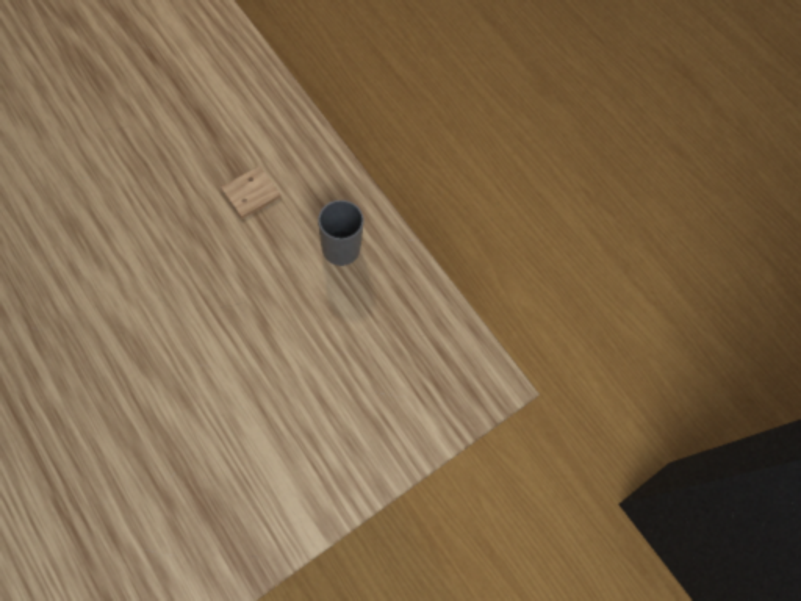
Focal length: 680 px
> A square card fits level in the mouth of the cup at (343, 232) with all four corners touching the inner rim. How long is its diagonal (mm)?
54 millimeters
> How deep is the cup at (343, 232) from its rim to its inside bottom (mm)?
80 millimeters
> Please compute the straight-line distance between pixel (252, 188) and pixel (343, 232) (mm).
145 millimeters
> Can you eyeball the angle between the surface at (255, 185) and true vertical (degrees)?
88°
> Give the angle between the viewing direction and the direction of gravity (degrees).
22°
